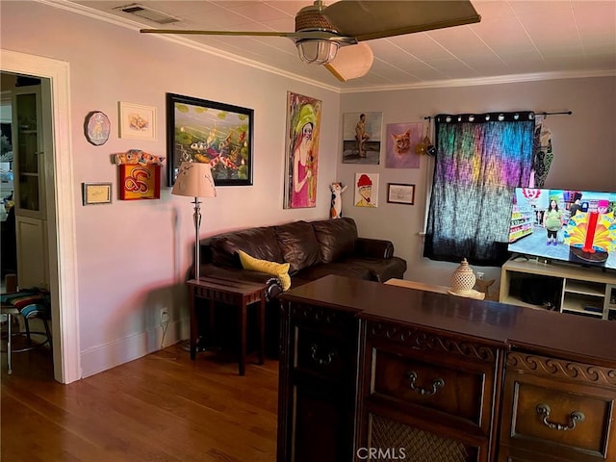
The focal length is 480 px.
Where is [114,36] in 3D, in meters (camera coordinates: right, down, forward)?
(-1.33, -1.34, 3.28)

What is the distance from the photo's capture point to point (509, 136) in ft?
16.0

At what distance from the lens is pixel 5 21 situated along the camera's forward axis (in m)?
2.68

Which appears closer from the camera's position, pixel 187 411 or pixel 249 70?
pixel 187 411

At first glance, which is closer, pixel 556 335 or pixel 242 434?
pixel 556 335

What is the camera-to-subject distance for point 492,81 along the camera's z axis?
16.2ft

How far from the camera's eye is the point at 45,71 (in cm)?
290

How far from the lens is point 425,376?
1532mm

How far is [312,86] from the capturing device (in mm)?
5441

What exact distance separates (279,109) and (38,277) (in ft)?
9.00

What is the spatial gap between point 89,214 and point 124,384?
1185 millimetres

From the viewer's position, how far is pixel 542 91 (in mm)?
4738

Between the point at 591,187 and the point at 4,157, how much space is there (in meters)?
6.44

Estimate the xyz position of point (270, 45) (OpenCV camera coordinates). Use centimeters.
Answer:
(-30, -150, 387)

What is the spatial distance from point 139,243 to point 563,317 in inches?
116

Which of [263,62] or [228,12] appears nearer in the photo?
[228,12]

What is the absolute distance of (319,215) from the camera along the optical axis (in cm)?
589

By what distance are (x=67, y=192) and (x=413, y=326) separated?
8.26 feet

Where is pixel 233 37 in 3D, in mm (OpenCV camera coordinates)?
(-577, -1499, 3688)

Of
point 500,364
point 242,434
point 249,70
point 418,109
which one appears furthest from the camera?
point 418,109

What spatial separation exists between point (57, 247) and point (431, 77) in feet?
12.7

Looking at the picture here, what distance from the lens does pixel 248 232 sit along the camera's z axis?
14.2ft

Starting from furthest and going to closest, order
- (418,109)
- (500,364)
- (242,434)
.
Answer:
1. (418,109)
2. (242,434)
3. (500,364)
